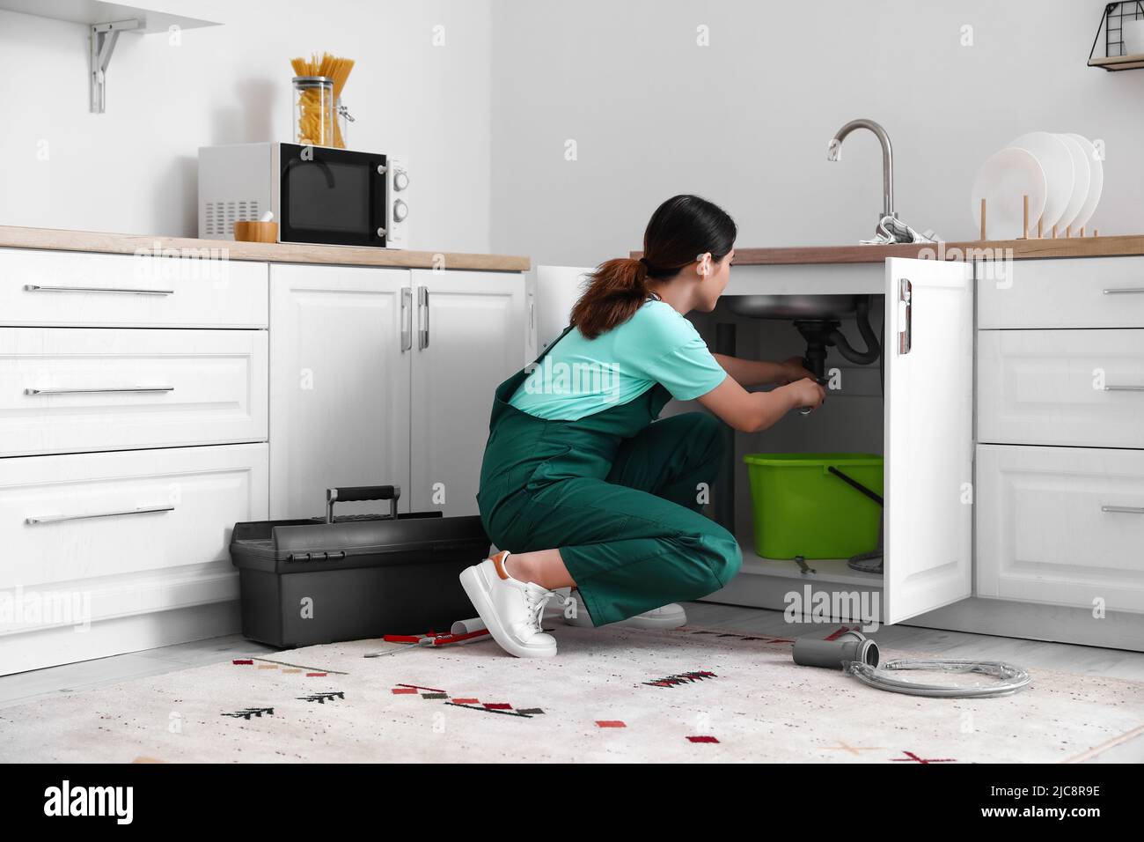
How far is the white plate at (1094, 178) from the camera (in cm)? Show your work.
Edges: (1077, 134), (1079, 232)
Physical size ≈ 22.5 cm
Apparent size = √((1079 - 1077)² + (232 - 134)²) = 98 px
Focal length ≈ 1380 px
Depth = focal length × physical size / apparent size = 1380 × 22.5 / 98 = 316.8 cm
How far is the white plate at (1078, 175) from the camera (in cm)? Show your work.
Edges: (1069, 134), (1072, 225)
Physical size ≈ 20.6 cm
Apparent size = √((1072 - 1069)² + (225 - 134)²) = 91 px
Depth = focal length × physical size / apparent size = 1380 × 20.6 / 91 = 312.4 cm
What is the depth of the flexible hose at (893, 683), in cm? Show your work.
Edges: (850, 676), (1030, 676)
Physical size ≈ 32.0 cm
Apparent size = 1030 - 850 = 180 px
Depth = focal length × physical size / apparent size = 1380 × 32.0 / 180 = 245.3 cm
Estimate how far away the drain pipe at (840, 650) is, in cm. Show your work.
Edges: (792, 655), (878, 647)
Physical size ≈ 16.3 cm
Apparent size = √((878 - 792)² + (655 - 647)²) = 86 px
Depth = focal length × physical size / apparent size = 1380 × 16.3 / 86 = 261.6 cm
